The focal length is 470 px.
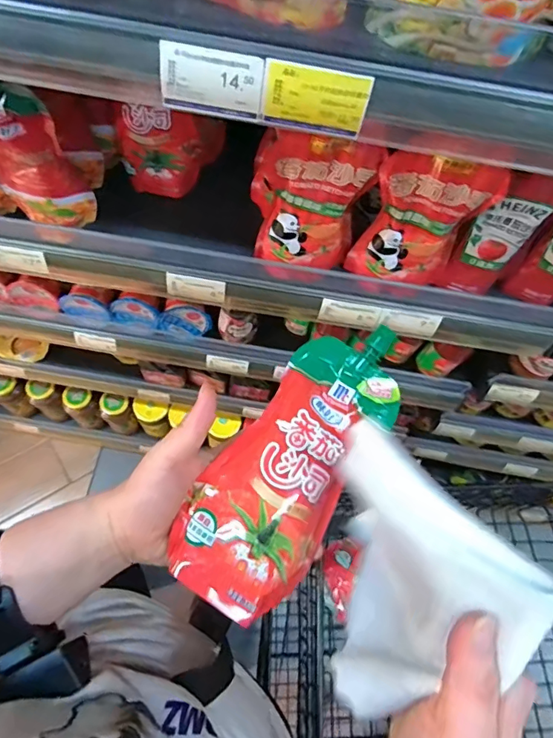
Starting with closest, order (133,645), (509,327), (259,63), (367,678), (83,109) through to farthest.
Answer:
(367,678)
(259,63)
(133,645)
(83,109)
(509,327)

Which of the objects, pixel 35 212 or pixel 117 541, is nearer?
pixel 117 541

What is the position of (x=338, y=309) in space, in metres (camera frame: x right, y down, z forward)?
(0.069, -0.066, 0.530)

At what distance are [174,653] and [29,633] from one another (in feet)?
0.533

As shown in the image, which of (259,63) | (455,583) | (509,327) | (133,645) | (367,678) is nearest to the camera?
(455,583)

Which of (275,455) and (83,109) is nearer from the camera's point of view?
(275,455)

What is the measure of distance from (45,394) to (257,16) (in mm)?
1072

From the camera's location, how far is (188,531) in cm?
30.6

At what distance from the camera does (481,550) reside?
0.216 m

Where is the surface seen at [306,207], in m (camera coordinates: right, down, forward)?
(0.026, -0.145, 0.419)

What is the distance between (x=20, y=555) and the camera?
0.298 m

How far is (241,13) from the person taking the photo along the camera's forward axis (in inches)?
11.29

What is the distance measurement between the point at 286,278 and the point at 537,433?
24.43 inches

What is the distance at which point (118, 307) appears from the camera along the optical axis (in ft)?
2.289

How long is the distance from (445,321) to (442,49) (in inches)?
11.83

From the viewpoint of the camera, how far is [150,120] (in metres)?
0.455

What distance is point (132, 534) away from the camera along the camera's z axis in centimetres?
30.7

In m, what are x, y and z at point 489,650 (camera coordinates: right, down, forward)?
(0.092, 0.122, 0.214)

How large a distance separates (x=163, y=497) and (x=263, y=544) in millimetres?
70

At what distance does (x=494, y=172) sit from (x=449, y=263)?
0.413 ft

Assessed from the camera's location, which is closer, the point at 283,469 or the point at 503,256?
the point at 283,469

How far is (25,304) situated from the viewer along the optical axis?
27.76 inches

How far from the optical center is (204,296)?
1.734ft
